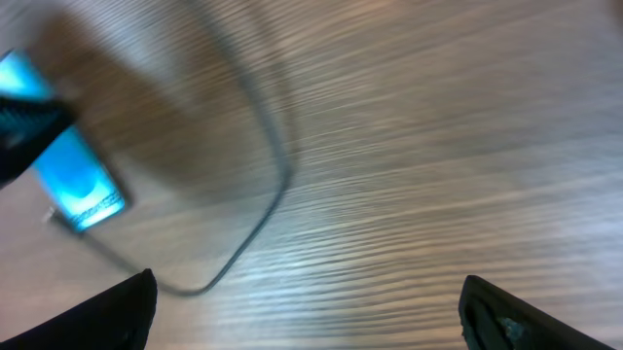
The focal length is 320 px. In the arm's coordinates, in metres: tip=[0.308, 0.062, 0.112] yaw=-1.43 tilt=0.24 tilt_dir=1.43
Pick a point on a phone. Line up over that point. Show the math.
Phone: pixel (83, 191)
Spot straight below the gripper: (352, 162)
Offset right in the picture ≈ -0.233 m
Offset up in the picture ≈ -0.047 m
Picture right, in the arm's axes = (cos(yaw), sin(yaw)) = (cos(-1.43), sin(-1.43)) = (0.140, -0.990)
Picture up, in the arm's axes = (-sin(yaw), cos(yaw)) = (0.990, 0.140)
Move = offset right * picture right + offset up * picture up = -0.233 * (0.140, -0.990) + (-0.047) * (0.990, 0.140) = (-0.079, 0.224) m
New position = tip + move = (0.308, 0.062) + (-0.079, 0.224) = (0.229, 0.286) m
Distance to move = sqrt((-0.079)^2 + 0.224^2) = 0.238 m
Already lined up (within 0.02 m)? 0.238 >= 0.02, so no
